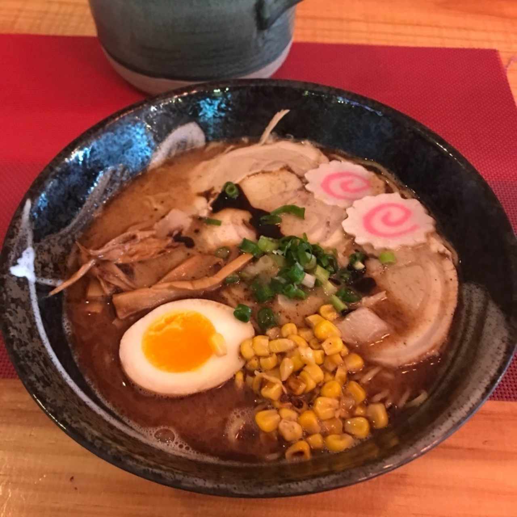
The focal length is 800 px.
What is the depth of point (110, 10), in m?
0.379
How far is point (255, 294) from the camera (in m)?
0.342
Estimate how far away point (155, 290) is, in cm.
34.0
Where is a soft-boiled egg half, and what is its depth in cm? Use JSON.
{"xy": [184, 347], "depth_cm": 32.3}
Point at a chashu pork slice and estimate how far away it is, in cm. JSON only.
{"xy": [412, 306], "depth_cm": 34.3}
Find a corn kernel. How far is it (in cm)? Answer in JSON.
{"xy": [339, 442], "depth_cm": 29.8}
